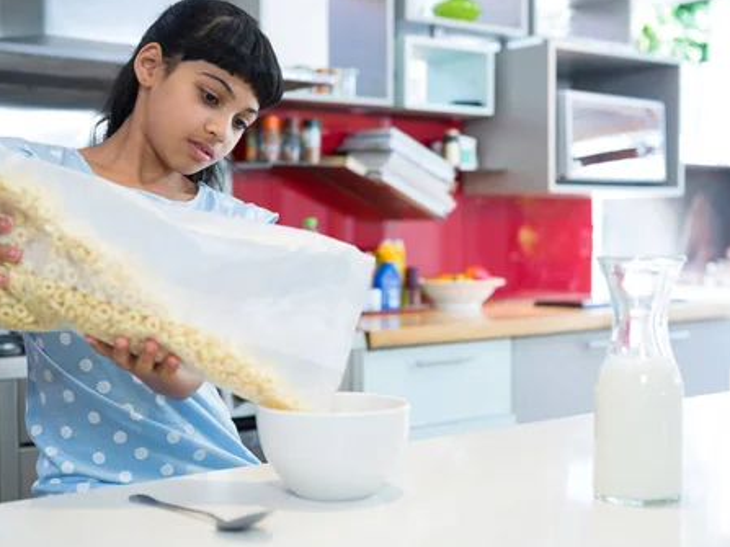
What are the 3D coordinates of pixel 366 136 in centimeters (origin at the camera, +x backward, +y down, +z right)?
(-326, -43, 1)

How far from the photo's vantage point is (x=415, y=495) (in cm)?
100

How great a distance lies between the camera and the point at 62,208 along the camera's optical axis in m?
0.92

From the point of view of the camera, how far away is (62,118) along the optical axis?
9.33 feet

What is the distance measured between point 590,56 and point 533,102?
1.08 ft

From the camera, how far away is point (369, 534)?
0.87 metres

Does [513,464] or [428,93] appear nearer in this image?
[513,464]

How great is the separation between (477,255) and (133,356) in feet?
9.71

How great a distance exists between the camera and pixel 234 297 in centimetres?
93

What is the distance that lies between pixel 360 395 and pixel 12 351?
4.57 ft

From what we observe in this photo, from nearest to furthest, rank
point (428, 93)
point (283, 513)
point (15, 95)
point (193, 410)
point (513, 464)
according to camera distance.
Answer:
point (283, 513)
point (513, 464)
point (193, 410)
point (15, 95)
point (428, 93)

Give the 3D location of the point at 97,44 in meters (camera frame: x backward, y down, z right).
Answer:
(-2.46, -0.54, -0.63)

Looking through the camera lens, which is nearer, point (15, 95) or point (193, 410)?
point (193, 410)

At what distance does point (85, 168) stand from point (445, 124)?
2.36m

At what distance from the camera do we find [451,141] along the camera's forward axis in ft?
11.6

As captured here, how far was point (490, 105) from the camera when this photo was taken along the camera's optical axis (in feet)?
11.7

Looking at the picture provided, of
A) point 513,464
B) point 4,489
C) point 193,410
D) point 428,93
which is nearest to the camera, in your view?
point 513,464

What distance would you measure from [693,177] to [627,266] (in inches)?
190

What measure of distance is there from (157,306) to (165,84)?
0.64m

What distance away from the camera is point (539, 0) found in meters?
3.78

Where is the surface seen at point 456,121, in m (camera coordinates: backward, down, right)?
(-3.72, -0.54, 0.32)

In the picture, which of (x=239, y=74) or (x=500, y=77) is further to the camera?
(x=500, y=77)

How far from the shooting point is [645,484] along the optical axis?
973 millimetres
